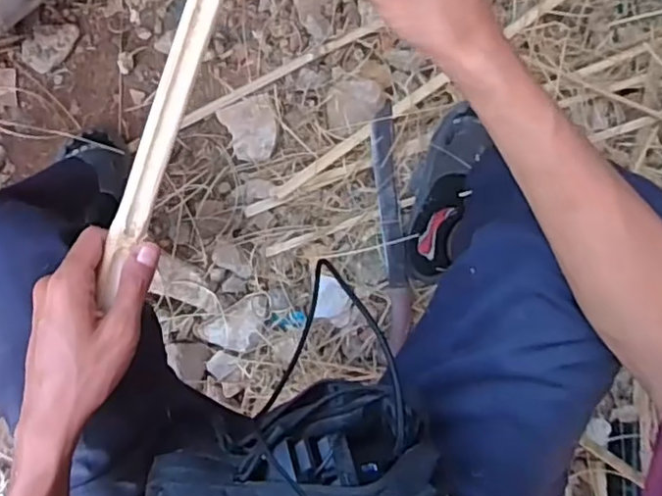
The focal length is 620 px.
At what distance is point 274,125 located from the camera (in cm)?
106.5

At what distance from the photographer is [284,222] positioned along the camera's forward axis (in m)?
1.057

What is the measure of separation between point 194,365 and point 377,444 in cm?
52.0

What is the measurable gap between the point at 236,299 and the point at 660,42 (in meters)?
0.808

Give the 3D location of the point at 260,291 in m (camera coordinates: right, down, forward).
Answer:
(-0.121, 0.073, 1.035)

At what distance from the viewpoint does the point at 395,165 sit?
41.63 inches

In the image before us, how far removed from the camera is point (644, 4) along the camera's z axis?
1107 millimetres

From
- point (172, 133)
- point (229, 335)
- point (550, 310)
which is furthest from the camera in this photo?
point (229, 335)

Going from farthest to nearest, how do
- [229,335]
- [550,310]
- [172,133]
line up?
1. [229,335]
2. [550,310]
3. [172,133]

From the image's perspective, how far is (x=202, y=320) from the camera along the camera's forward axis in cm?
103.1

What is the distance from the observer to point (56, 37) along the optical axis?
1072 mm

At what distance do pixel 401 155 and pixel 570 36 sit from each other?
331mm

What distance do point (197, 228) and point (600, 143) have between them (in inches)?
26.48

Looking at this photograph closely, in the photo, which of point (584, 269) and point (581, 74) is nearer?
point (584, 269)

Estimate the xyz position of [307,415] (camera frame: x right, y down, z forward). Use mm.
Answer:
(-21, 136, 507)

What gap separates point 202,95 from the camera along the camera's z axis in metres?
1.083

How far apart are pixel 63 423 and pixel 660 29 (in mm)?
1111

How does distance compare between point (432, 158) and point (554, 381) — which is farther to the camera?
point (432, 158)

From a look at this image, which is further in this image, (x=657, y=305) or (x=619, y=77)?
(x=619, y=77)

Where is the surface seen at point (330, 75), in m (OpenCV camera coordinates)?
(-0.006, -0.295, 1.086)

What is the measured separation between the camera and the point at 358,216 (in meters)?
1.054

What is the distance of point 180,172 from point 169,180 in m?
0.026

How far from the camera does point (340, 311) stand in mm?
1049
